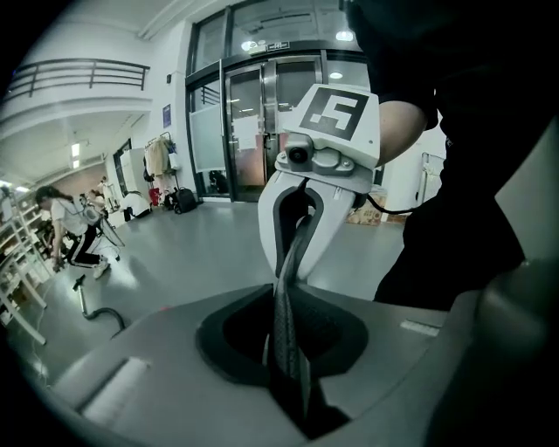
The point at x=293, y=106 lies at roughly 159.0 cm from the camera.
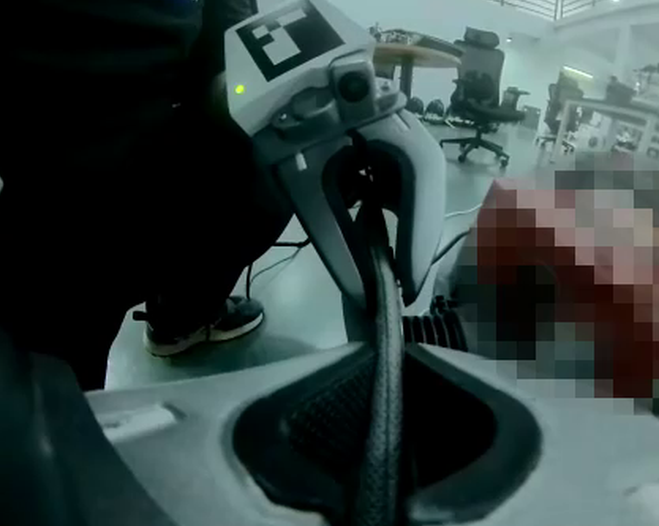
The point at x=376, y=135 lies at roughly 13.2 cm from the camera.
